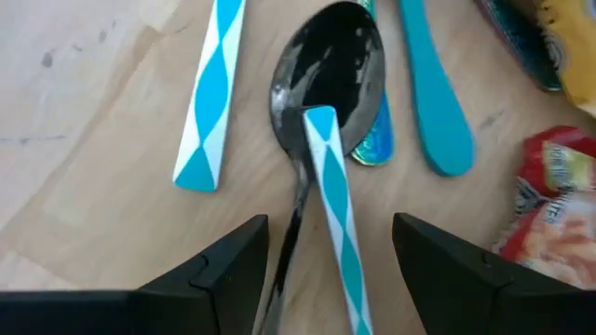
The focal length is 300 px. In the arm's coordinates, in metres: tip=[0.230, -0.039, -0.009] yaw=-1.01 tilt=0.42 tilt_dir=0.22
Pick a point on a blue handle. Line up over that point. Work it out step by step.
Blue handle: at (433, 93)
Spot straight below the gripper: (328, 223)
Gap right in the image: about 0.041 m
Gap up in the image: about 0.049 m
Image right, in the arm's axes = (cos(yaw), sin(yaw)) = (cos(-1.01), sin(-1.01)) = (0.532, -0.847)
Image up, in the arm's axes = (-sin(yaw), cos(yaw)) = (0.847, 0.532)
Move = gap right * image right + gap up * image up = 0.041 * (0.532, -0.847) + 0.049 * (0.847, 0.532) = (0.063, -0.009) m
Goal = tip + move = (0.230, -0.039) + (0.063, -0.009) = (0.293, -0.048) m
Distance to move = sqrt(0.063^2 + (-0.009)^2) = 0.064 m
Lined up before the move (within 0.02 m)? 0.064 >= 0.02, so no
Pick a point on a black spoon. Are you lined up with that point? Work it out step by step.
Black spoon: at (326, 69)
Spot straight below the gripper: (328, 223)
Gap right in the image: about -0.001 m
Gap up in the image: about 0.054 m
Image right, in the arm's axes = (cos(yaw), sin(yaw)) = (cos(-1.01), sin(-1.01)) = (0.532, -0.847)
Image up, in the arm's axes = (-sin(yaw), cos(yaw)) = (0.847, 0.532)
Move = gap right * image right + gap up * image up = -0.001 * (0.532, -0.847) + 0.054 * (0.847, 0.532) = (0.045, 0.030) m
Goal = tip + move = (0.230, -0.039) + (0.045, 0.030) = (0.275, -0.009) m
Distance to move = sqrt(0.045^2 + 0.030^2) = 0.054 m
Lined up (within 0.02 m)? 0.054 >= 0.02, so no
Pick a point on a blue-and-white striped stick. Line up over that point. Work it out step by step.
Blue-and-white striped stick: at (335, 199)
Spot straight below the gripper: (328, 223)
Gap right in the image: about 0.001 m
Gap up in the image: about 0.009 m
Image right, in the arm's axes = (cos(yaw), sin(yaw)) = (cos(-1.01), sin(-1.01)) = (0.532, -0.847)
Image up, in the arm's axes = (-sin(yaw), cos(yaw)) = (0.847, 0.532)
Move = gap right * image right + gap up * image up = 0.001 * (0.532, -0.847) + 0.009 * (0.847, 0.532) = (0.008, 0.004) m
Goal = tip + move = (0.230, -0.039) + (0.008, 0.004) = (0.238, -0.035) m
Distance to move = sqrt(0.008^2 + 0.004^2) = 0.009 m
Lined up before the move (within 0.02 m)? 0.009 < 0.02, so yes
